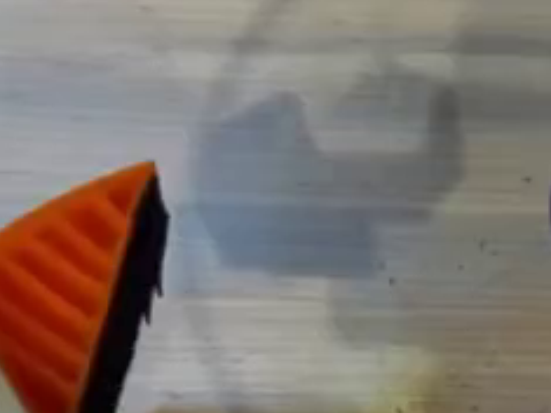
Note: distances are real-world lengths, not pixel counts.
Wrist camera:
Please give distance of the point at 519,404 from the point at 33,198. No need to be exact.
Just about 20 centimetres.
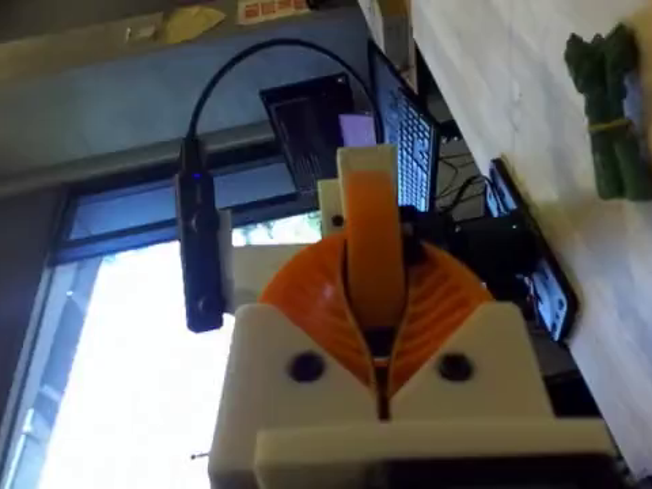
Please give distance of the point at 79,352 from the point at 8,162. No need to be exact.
Just about 116 centimetres.
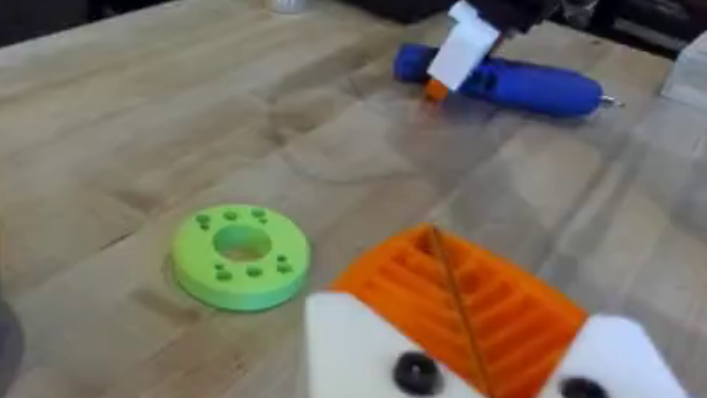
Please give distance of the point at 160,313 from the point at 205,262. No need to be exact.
Just about 4 centimetres.
